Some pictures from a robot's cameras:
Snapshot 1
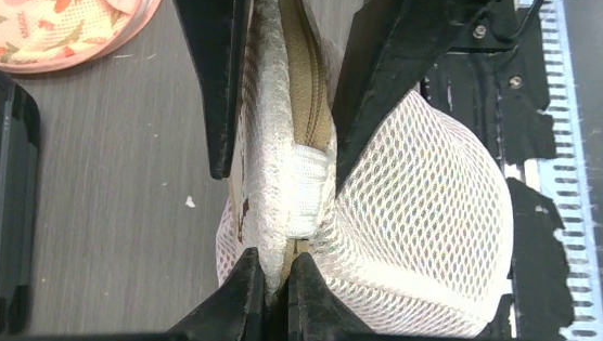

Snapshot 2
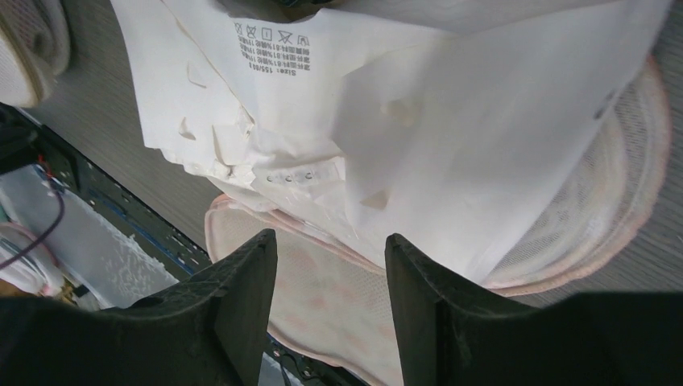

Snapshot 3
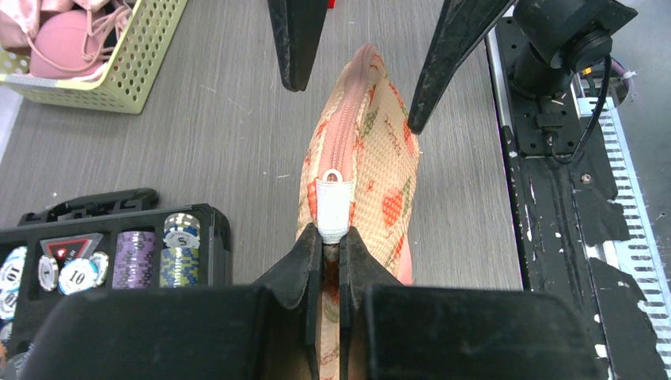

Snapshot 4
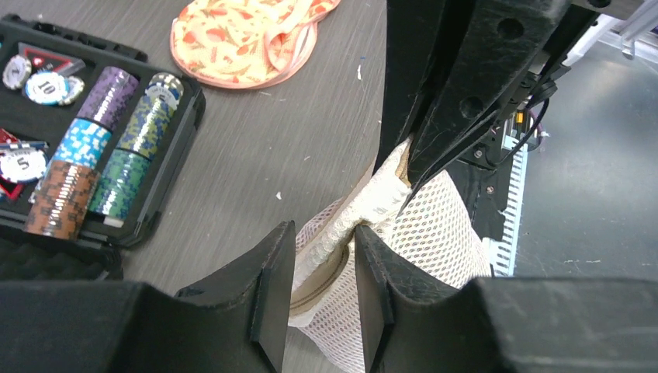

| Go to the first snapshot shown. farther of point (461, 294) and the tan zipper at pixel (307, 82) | Point (461, 294). |
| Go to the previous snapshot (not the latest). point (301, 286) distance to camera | 81 mm. |
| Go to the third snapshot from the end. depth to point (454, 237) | 191 mm. |
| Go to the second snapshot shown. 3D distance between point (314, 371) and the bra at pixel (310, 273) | 152 mm. |
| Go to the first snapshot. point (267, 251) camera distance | 118 mm. |
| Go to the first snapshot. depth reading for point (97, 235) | 372 mm. |
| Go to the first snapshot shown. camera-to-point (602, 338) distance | 351 mm. |
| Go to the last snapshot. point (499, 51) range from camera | 105 mm. |
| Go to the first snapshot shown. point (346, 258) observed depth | 169 mm. |
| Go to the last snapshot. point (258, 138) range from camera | 453 mm. |
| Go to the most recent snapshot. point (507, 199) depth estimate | 476 mm. |
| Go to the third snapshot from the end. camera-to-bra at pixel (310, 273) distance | 324 mm. |
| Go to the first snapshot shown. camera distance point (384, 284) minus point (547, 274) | -186 mm. |
